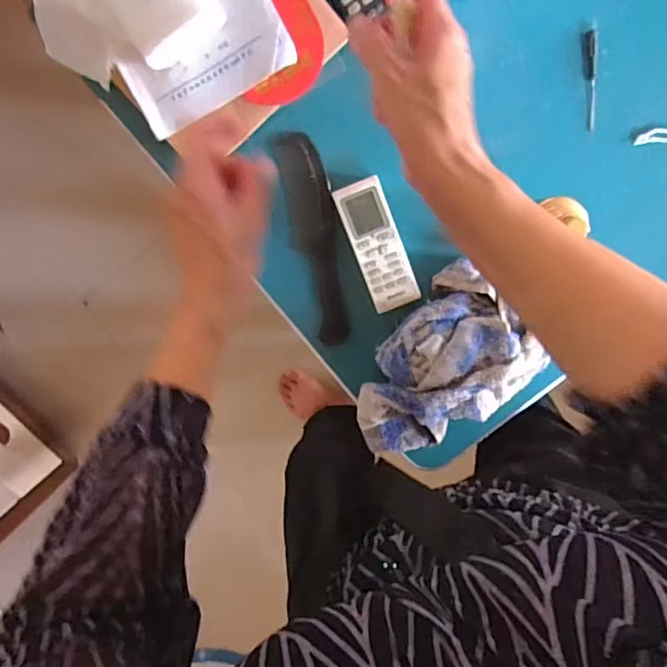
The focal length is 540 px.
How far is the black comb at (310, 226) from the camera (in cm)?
52.9
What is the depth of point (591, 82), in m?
0.494
